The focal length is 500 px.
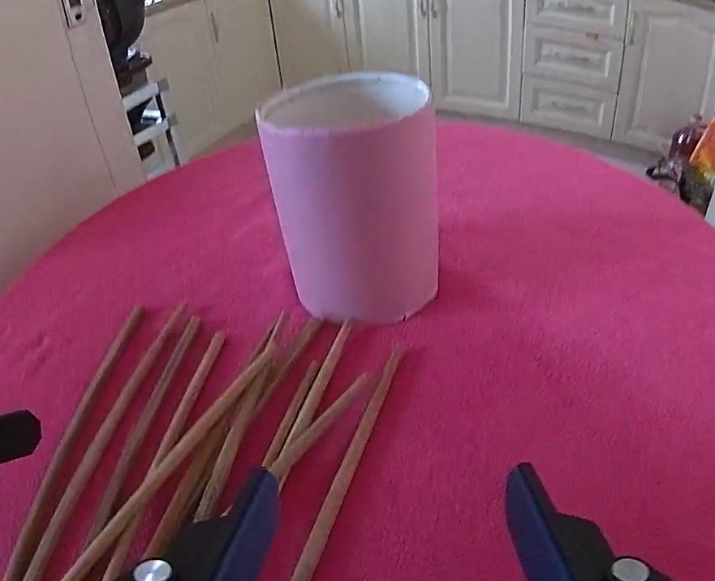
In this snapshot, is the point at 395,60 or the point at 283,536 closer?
the point at 283,536

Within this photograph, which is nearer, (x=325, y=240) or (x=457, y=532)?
(x=457, y=532)

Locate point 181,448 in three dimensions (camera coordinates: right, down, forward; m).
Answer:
(-0.078, 0.067, 0.202)

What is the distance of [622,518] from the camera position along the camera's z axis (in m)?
0.162

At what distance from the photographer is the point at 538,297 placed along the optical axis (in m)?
0.264

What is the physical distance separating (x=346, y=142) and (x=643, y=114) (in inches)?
80.13

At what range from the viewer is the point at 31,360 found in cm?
27.2

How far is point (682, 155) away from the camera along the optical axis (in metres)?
1.538

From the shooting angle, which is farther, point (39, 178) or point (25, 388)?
point (39, 178)

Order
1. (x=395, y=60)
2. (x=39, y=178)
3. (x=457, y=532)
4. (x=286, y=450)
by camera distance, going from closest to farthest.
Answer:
(x=457, y=532), (x=286, y=450), (x=39, y=178), (x=395, y=60)

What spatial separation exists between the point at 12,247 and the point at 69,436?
12.45 inches

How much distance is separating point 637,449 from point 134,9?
3.474 feet

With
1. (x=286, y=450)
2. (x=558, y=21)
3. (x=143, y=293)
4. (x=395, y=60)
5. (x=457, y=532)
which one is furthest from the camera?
(x=395, y=60)

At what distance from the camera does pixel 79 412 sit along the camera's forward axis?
230mm

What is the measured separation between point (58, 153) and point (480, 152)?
422mm

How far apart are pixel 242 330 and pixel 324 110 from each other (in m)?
0.124

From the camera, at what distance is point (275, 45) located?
2.348 metres

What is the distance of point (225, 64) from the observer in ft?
6.840

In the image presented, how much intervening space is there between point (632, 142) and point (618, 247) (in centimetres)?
191.1

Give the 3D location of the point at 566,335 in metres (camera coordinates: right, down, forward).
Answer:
(0.107, 0.021, 0.241)

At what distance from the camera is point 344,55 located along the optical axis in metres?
2.236

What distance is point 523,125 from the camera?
205.6 cm

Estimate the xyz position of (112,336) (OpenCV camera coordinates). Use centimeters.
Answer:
(-15.0, 2.4, 27.9)
